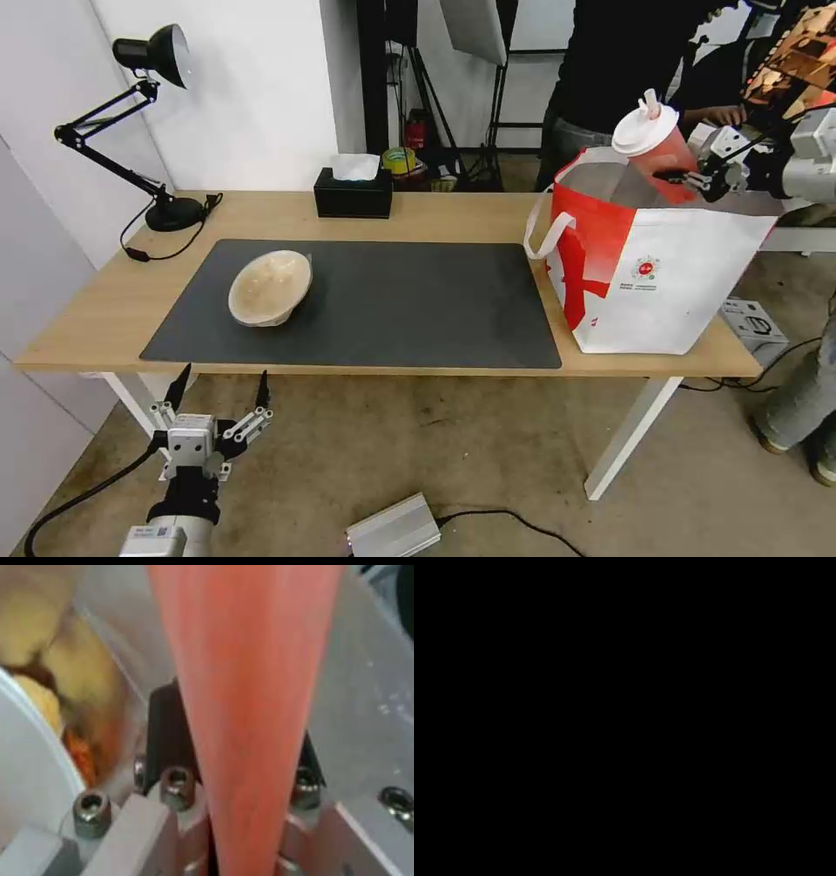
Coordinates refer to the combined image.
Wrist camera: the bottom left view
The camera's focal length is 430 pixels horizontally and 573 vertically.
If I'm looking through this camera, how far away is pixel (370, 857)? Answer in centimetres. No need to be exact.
8 centimetres
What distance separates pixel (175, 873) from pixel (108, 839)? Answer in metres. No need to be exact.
0.02 metres
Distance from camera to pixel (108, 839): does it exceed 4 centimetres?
yes
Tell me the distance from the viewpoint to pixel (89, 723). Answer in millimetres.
342 millimetres
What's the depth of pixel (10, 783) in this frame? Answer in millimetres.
275 millimetres
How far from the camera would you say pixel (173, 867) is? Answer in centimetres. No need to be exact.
9 centimetres
